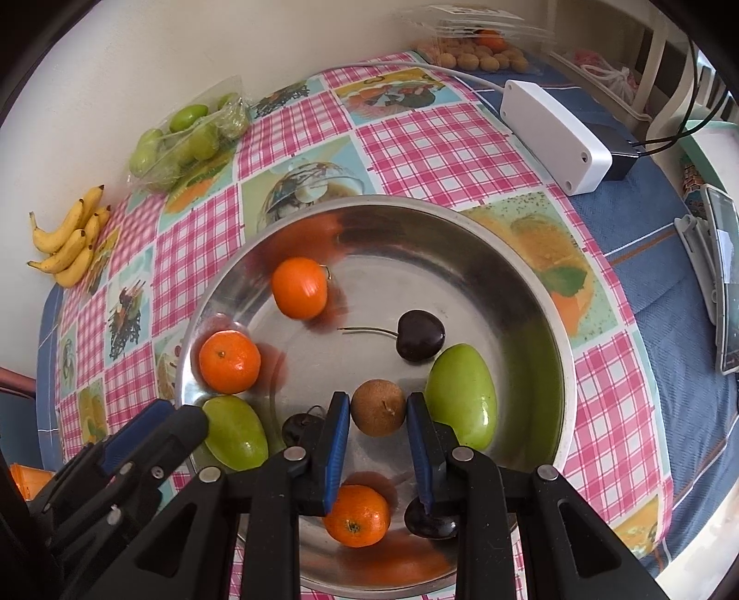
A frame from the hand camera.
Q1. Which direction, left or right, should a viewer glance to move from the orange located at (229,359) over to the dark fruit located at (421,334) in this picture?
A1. Right

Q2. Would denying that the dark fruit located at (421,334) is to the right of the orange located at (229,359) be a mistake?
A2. Yes

